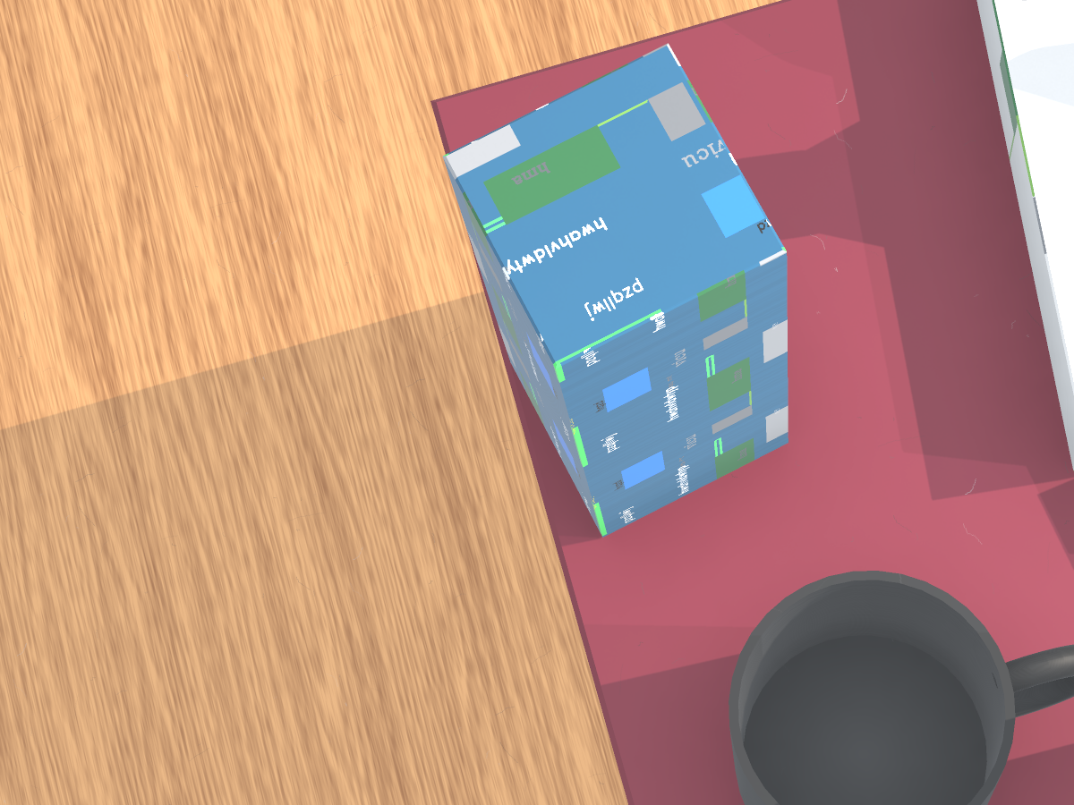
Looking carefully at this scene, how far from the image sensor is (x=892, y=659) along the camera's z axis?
37.34 inches

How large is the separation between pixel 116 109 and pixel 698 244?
1.146 m

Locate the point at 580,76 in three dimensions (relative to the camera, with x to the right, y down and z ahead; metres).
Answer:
(0.016, -0.120, 1.023)

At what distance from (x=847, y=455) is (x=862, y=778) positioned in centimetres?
11.4

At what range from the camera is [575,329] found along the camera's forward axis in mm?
783

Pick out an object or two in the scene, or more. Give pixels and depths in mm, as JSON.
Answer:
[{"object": "box", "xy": [632, 286], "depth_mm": 785}]

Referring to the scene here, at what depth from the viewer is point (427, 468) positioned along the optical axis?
1.784m

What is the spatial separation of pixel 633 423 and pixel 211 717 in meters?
0.936

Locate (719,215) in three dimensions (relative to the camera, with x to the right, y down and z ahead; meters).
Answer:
(0.051, -0.053, 0.788)

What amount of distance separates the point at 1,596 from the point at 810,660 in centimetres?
94.2

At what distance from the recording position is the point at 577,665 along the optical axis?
173.9 centimetres

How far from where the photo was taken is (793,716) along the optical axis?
3.104 ft

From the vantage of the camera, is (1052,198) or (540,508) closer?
(1052,198)

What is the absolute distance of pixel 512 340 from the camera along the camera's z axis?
91.6cm

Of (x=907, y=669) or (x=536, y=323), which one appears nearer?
(x=536, y=323)

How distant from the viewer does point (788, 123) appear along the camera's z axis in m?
1.011

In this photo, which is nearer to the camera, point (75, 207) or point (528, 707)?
point (528, 707)

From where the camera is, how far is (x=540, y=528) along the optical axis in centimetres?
176.6
